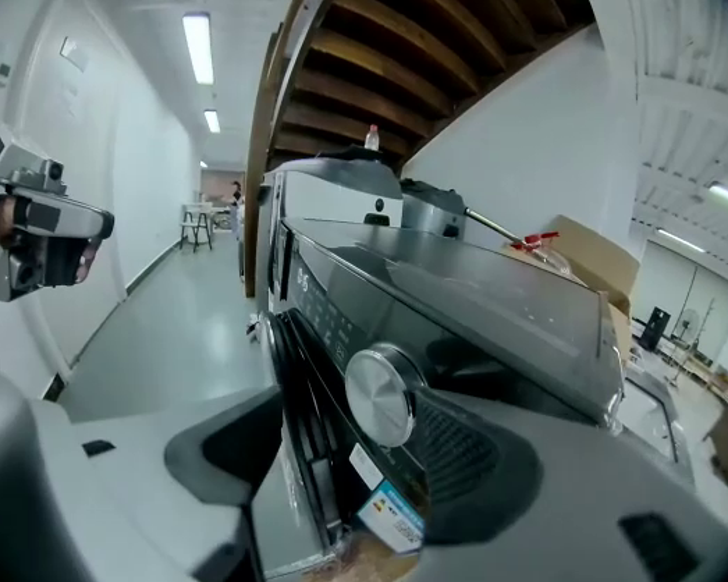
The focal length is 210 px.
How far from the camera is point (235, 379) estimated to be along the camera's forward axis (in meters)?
0.95

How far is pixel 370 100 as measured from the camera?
3.726 ft

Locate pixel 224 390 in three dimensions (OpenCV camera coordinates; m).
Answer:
(-0.678, 0.499, 0.864)

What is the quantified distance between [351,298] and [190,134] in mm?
4629

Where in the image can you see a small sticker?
(390, 518)

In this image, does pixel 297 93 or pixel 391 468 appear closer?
pixel 391 468

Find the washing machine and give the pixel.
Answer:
[504, 295]

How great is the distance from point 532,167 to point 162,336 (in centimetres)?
263.4

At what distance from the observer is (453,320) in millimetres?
98

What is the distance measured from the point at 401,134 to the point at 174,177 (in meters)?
3.27

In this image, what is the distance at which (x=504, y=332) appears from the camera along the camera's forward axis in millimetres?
95

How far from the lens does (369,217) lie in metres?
0.77

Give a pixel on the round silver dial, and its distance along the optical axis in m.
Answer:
[384, 397], 0.107 m

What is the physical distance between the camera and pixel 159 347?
0.95 meters

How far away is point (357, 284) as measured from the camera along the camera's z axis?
0.14m

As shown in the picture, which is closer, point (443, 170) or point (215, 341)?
point (215, 341)

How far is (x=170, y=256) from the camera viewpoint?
7.516 feet

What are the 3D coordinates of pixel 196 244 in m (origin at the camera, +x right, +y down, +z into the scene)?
(-2.674, -0.740, 2.766)

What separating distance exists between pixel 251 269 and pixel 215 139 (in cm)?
335.5

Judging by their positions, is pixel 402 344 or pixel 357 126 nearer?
pixel 402 344
